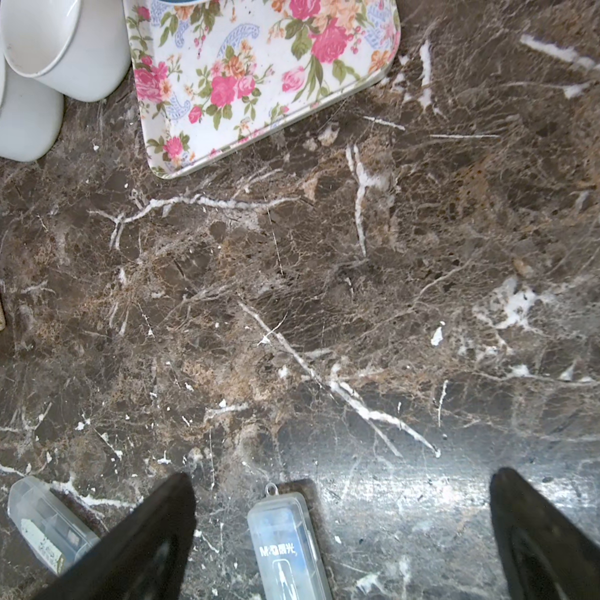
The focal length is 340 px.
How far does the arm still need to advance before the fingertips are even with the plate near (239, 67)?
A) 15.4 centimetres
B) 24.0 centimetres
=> B
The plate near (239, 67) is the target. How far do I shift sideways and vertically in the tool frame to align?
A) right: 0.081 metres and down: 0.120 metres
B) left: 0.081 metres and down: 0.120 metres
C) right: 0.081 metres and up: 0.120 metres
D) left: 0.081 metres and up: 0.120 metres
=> D
